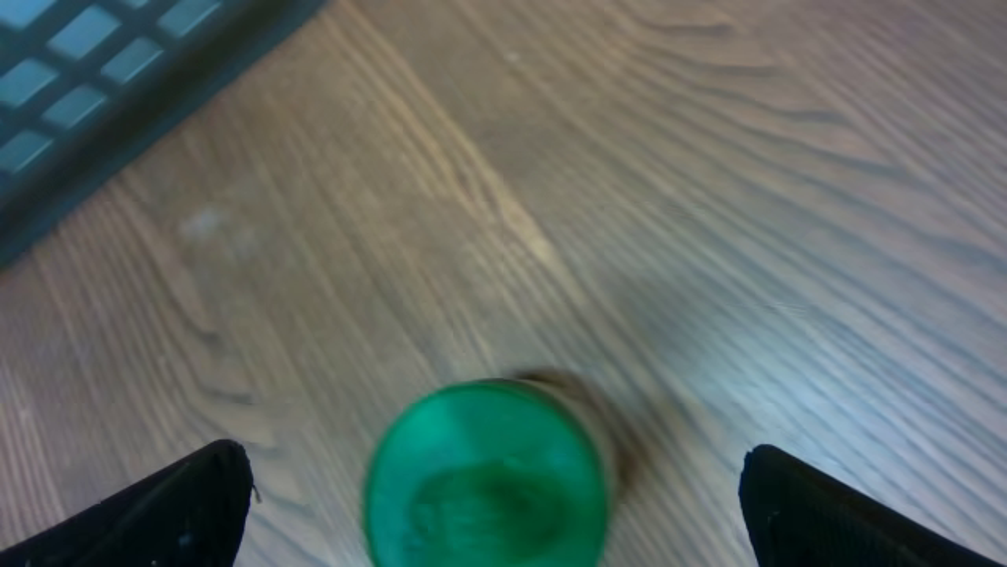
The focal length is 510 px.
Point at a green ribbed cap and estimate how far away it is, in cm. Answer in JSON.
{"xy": [488, 490], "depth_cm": 12.8}
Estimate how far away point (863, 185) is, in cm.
20.0
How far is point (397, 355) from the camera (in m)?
0.23
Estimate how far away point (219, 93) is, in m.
0.29
